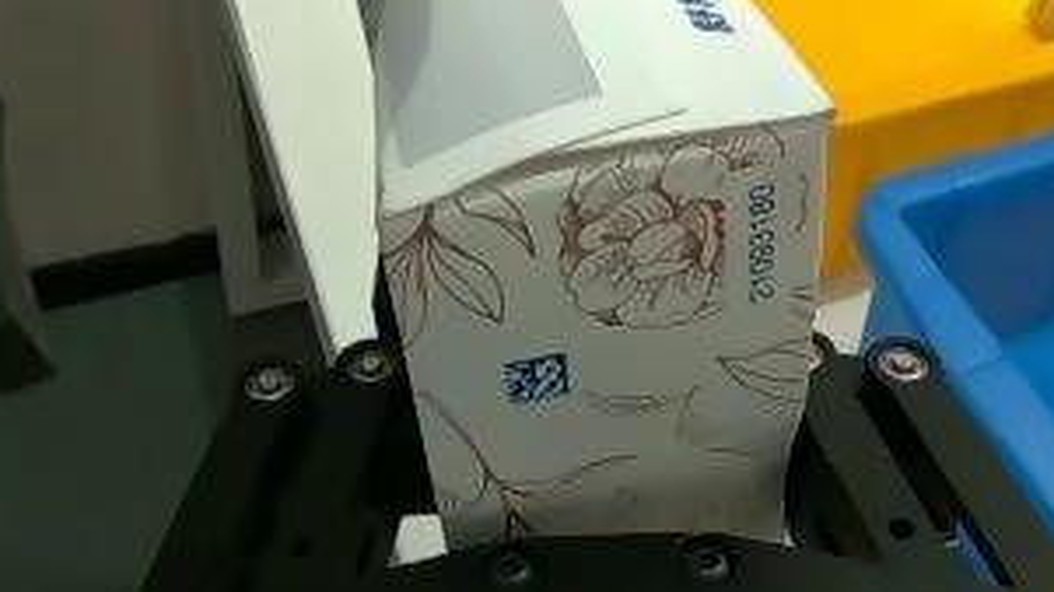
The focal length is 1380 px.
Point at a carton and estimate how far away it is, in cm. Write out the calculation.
Pixel: (600, 127)
Edge pixels: (378, 180), (829, 118)
Apparent size = √((829 − 378)² + (180 − 118)²) = 455 px
Real size ≈ 4.0 cm
Distance from the camera = focal length × real size ÷ apparent size = 1380 × 4.0 ÷ 455 = 12.1 cm
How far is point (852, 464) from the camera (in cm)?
13.8
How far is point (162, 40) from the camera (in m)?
1.140
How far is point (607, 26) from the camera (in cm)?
12.6
